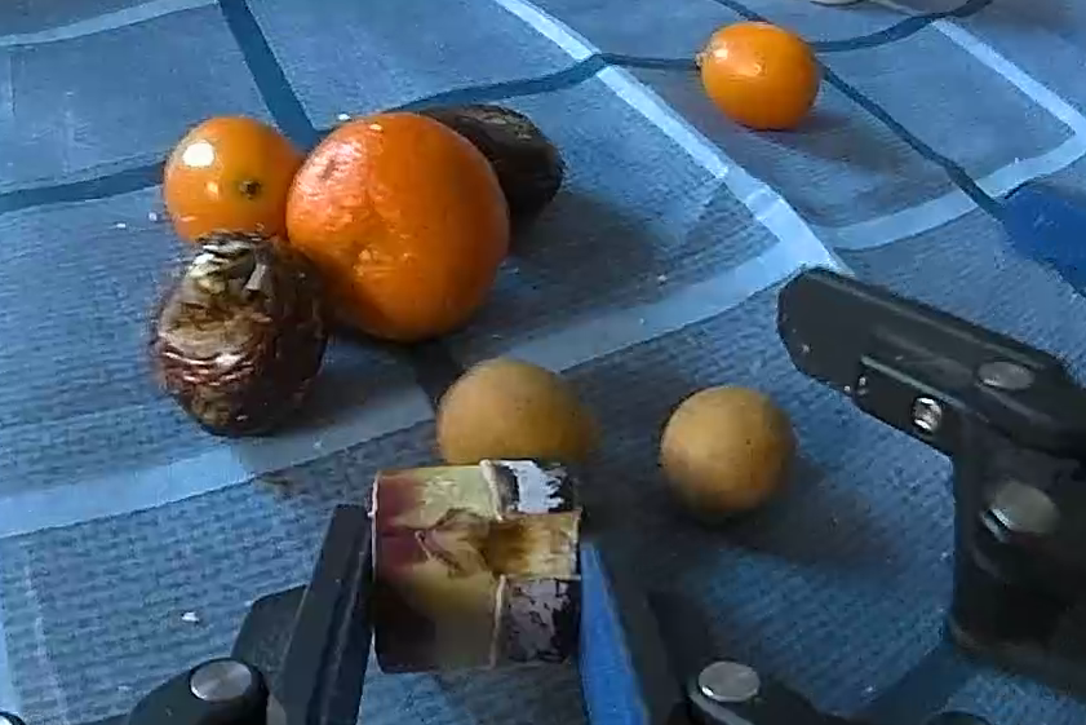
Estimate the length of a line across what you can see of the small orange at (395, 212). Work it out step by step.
True size ≈ 4.8 cm
Edges: (342, 126), (463, 322)
Size in the image = √((463 − 342)² + (322 − 126)²) = 230 px
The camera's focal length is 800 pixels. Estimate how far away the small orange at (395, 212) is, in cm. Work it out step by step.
Depth = focal length × true size / size in the image = 800 × 4.8 / 230 = 16.7 cm
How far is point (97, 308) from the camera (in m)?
0.175
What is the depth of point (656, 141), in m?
0.231
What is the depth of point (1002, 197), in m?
0.236
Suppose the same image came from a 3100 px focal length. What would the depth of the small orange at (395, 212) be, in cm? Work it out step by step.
Depth = focal length × true size / size in the image = 3100 × 4.8 / 230 = 64.7 cm
